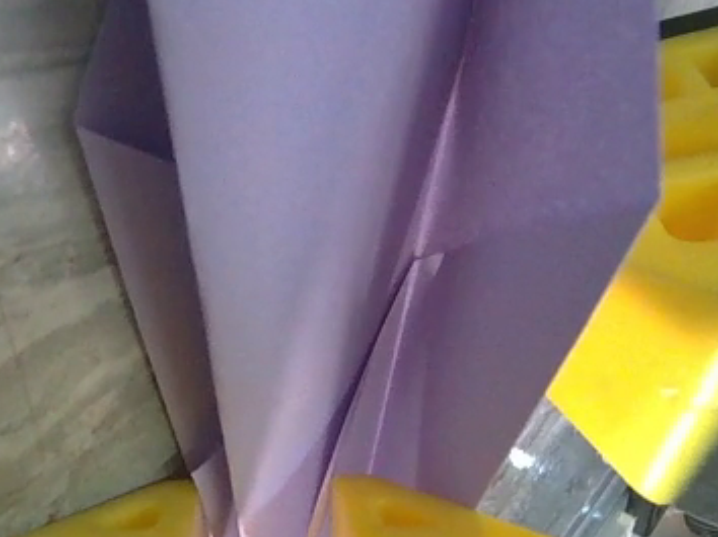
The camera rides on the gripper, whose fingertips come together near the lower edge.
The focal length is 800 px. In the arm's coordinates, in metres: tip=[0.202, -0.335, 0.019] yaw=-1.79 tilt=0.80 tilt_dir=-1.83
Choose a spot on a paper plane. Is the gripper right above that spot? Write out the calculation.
Paper plane: pixel (366, 138)
Spot straight below the gripper: (262, 517)
Offset right in the picture ≈ 0.015 m
Offset up in the picture ≈ 0.043 m
Picture right, in the arm's axes = (cos(yaw), sin(yaw)) = (cos(-1.79), sin(-1.79)) = (-0.217, -0.976)
Picture up, in the arm's axes = (-sin(yaw), cos(yaw)) = (0.976, -0.217)
Move = offset right * picture right + offset up * picture up = 0.015 * (-0.217, -0.976) + 0.043 * (0.976, -0.217) = (0.039, -0.024) m
New position = tip + move = (0.202, -0.335) + (0.039, -0.024) = (0.241, -0.359) m
Length of the move = sqrt(0.039^2 + (-0.024)^2) = 0.046 m
Lined up (within 0.02 m)? 0.046 >= 0.02, so no
